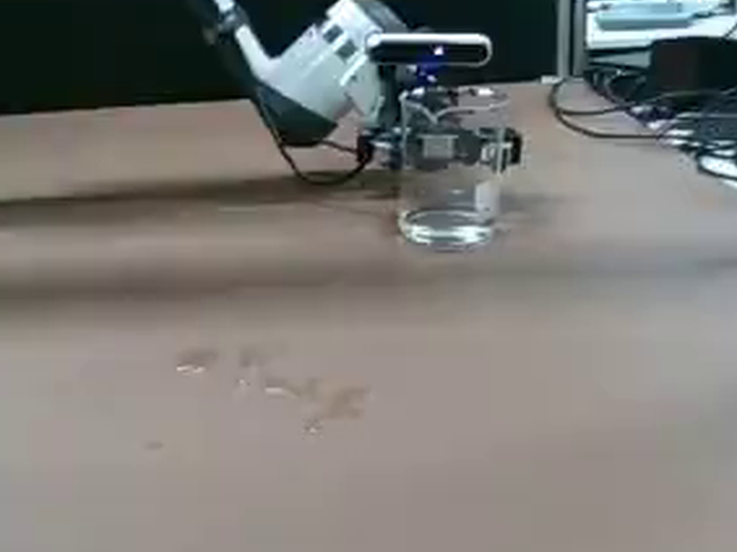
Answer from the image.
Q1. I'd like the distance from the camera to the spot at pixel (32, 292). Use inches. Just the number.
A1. 32

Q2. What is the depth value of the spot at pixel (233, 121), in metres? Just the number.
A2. 1.57

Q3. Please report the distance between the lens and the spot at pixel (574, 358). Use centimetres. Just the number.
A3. 64

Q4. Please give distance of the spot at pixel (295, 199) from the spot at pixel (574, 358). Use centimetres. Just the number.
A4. 49

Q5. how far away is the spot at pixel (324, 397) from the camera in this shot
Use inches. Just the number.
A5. 24

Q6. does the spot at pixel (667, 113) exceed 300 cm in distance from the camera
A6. No

